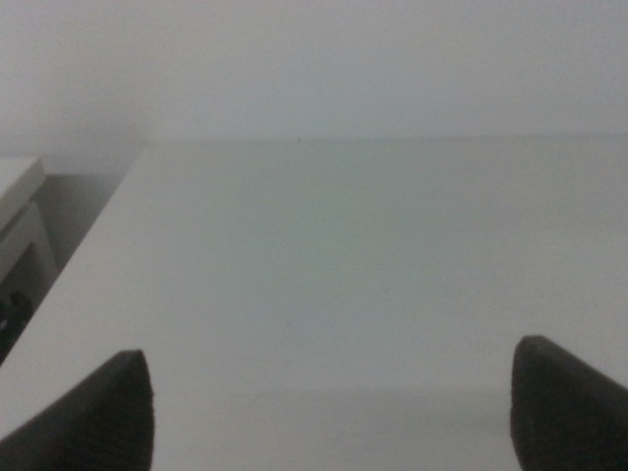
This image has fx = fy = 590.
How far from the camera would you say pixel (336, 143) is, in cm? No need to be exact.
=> approx. 64 cm
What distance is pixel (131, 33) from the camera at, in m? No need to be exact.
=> approx. 0.59 m
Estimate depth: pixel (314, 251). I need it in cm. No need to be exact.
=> approx. 46 cm
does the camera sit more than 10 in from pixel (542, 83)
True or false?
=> true
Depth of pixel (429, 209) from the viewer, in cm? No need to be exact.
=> approx. 51 cm
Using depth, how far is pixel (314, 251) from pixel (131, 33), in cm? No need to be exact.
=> approx. 31 cm
